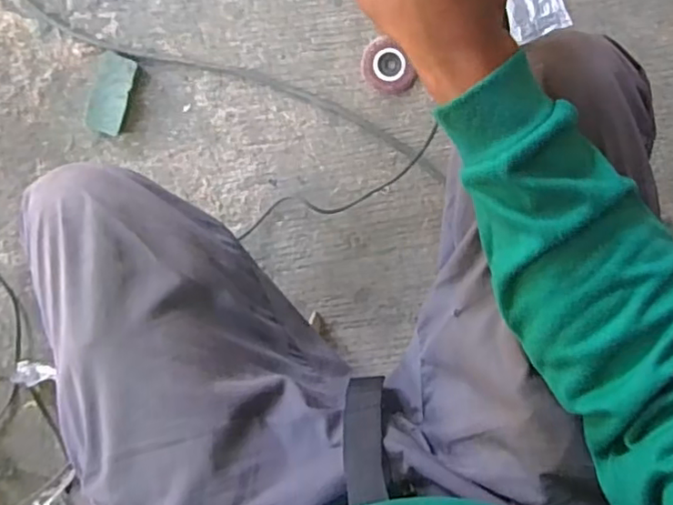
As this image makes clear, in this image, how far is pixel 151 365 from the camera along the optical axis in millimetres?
511

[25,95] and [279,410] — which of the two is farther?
[25,95]

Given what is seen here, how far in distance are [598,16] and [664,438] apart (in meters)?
0.77

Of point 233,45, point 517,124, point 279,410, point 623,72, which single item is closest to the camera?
point 517,124

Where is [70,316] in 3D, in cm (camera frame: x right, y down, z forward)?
(-20.3, 4.6, 51.9)

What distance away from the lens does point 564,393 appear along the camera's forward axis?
1.123ft

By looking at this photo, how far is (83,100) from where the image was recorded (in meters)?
1.02

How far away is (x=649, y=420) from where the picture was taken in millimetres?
311

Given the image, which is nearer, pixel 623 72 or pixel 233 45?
pixel 623 72

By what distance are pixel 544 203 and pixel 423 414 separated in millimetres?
290

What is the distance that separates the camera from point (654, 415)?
0.31m

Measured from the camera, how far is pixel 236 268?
0.58 metres

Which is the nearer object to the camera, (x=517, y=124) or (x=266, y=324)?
(x=517, y=124)

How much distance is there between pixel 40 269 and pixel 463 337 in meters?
0.36

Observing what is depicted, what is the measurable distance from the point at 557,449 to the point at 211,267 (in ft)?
1.09

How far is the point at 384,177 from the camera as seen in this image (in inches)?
37.55

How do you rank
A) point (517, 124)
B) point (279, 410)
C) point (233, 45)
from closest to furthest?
point (517, 124)
point (279, 410)
point (233, 45)

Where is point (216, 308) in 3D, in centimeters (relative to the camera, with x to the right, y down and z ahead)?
(-10.0, 4.6, 55.3)

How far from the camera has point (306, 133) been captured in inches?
38.13

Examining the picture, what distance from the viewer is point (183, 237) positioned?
0.55m

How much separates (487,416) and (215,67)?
76.0cm

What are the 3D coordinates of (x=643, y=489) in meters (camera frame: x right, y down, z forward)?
(0.165, 0.127, 0.305)

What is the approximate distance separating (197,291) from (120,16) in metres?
0.64
